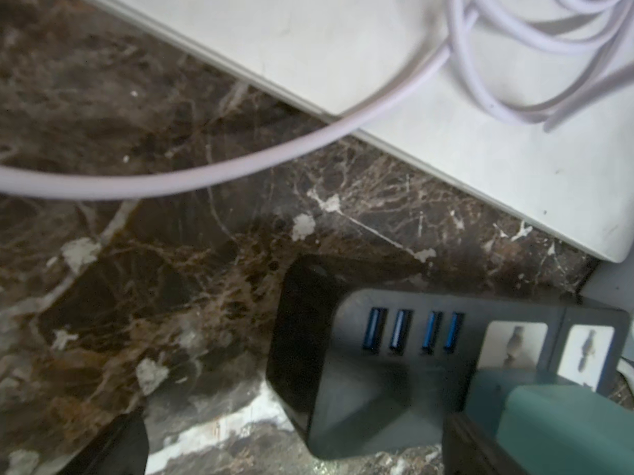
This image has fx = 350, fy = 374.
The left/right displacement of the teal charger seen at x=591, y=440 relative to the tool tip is 7.5 centimeters right.
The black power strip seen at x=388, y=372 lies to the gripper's right.
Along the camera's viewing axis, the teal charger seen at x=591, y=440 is 8.7 centimeters out.
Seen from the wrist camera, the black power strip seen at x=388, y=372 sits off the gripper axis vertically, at 1.1 centimeters up.
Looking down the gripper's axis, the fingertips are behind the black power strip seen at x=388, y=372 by 0.9 centimeters.
